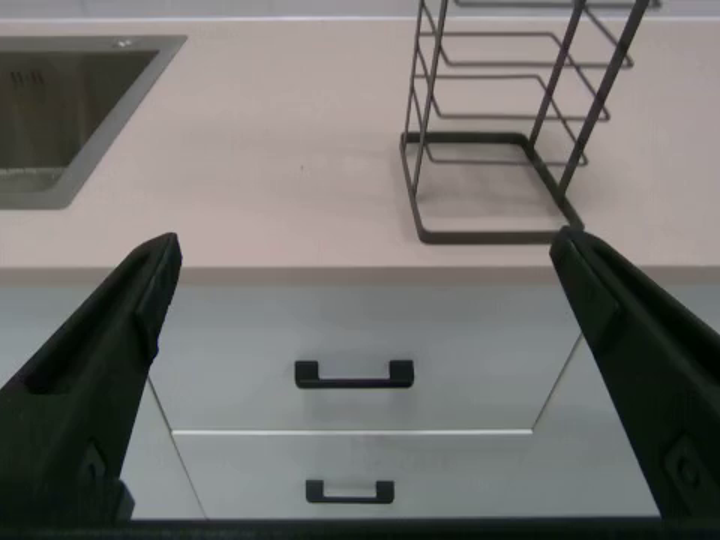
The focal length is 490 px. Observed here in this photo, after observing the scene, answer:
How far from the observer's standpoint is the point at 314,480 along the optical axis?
0.554m

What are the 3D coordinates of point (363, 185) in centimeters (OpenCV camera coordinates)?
(0.2, -6.8, 39.6)

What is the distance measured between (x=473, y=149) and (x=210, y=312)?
0.879ft

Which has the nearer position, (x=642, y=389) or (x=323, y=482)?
(x=642, y=389)

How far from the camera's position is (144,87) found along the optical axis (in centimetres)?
54.8

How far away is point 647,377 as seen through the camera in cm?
9.6

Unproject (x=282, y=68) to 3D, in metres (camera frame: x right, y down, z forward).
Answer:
(-0.097, -0.251, 0.607)

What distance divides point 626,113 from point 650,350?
0.521 metres

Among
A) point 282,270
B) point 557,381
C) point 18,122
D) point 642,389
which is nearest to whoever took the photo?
point 642,389

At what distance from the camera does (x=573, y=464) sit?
550mm

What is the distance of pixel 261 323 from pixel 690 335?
314 millimetres

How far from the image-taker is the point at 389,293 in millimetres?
360

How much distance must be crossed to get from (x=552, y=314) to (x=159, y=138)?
1.235ft

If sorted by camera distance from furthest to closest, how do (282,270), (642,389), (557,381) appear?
(557,381), (282,270), (642,389)

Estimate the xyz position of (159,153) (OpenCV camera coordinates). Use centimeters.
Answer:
(-18.0, -10.4, 42.9)

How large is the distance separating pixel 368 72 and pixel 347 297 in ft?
1.164

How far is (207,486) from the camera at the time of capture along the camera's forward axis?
0.558 metres

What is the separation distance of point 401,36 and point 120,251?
55.9 centimetres

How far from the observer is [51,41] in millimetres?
675

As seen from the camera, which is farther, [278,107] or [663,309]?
[278,107]

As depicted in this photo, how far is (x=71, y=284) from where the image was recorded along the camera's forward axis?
320 mm

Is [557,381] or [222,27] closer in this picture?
[557,381]

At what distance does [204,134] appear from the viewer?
46.1 centimetres
